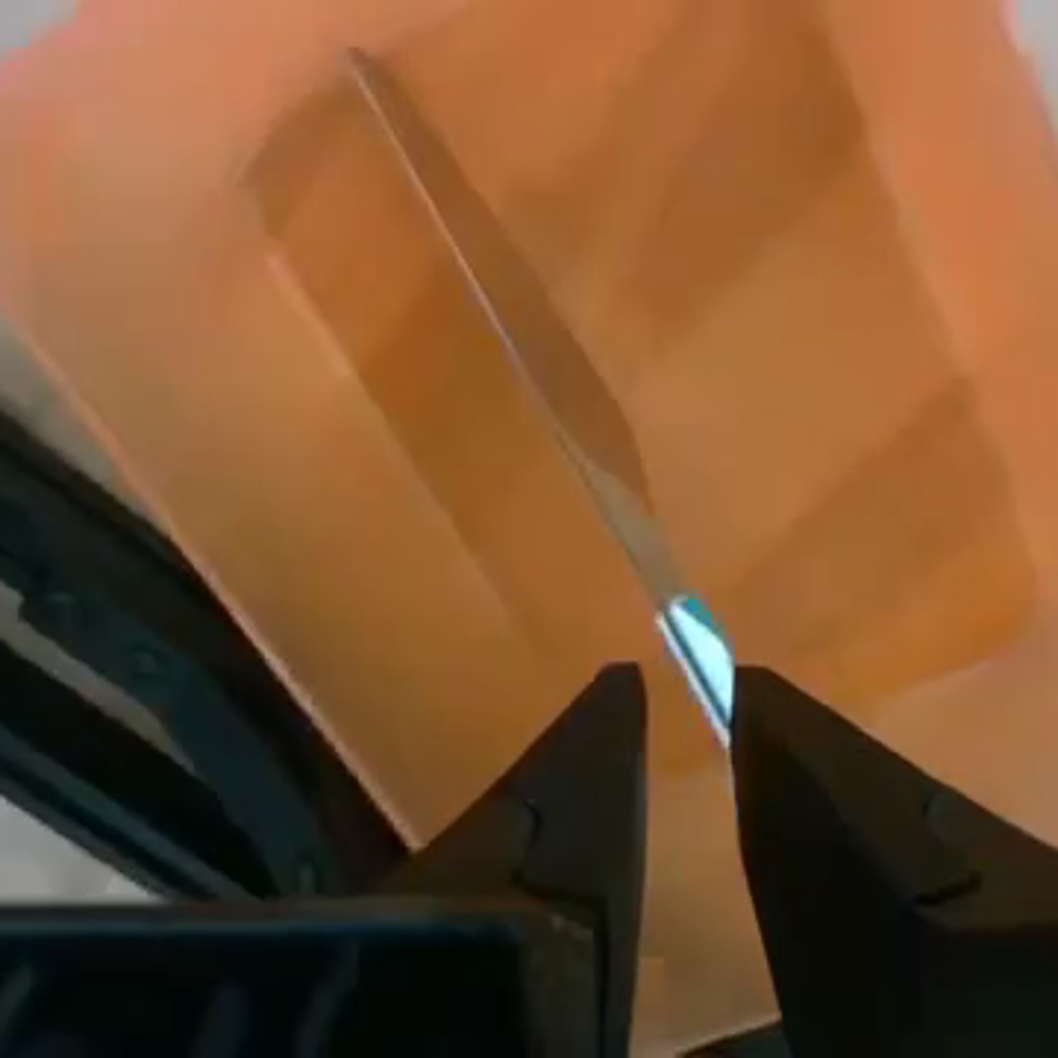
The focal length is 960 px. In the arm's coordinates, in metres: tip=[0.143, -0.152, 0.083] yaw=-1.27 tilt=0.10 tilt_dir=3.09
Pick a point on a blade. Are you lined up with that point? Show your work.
Blade: pixel (545, 351)
Where the gripper would land: (668, 429)
Offset right in the picture ≈ -0.025 m
Offset up in the picture ≈ 0.016 m
Picture right, in the arm's axes = (cos(yaw), sin(yaw)) = (cos(-1.27), sin(-1.27)) = (0.296, -0.955)
Picture up, in the arm's axes = (-sin(yaw), cos(yaw)) = (0.955, 0.296)
Move = offset right · picture right + offset up · picture up = -0.025 · (0.296, -0.955) + 0.016 · (0.955, 0.296) = (0.008, 0.029) m
New position = tip + move = (0.143, -0.152) + (0.008, 0.029) = (0.151, -0.123) m
Length of the move = √(0.008² + 0.029²) = 0.030 m
Lined up (within 0.02 m)? 0.030 ≥ 0.02, so no
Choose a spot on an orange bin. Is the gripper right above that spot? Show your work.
Orange bin: pixel (765, 171)
Where the gripper would land: (668, 429)
Offset right in the picture ≈ 0.017 m
Offset up in the picture ≈ 0.050 m
Picture right, in the arm's axes = (cos(yaw), sin(yaw)) = (cos(-1.27), sin(-1.27)) = (0.296, -0.955)
Picture up, in the arm's axes = (-sin(yaw), cos(yaw)) = (0.955, 0.296)
Move = offset right · picture right + offset up · picture up = 0.017 · (0.296, -0.955) + 0.050 · (0.955, 0.296) = (0.053, -0.001) m
New position = tip + move = (0.143, -0.152) + (0.053, -0.001) = (0.196, -0.153) m
Length of the move = √(0.053² + (-0.001)²) = 0.053 m
Lined up (within 0.02 m)? 0.053 ≥ 0.02, so no
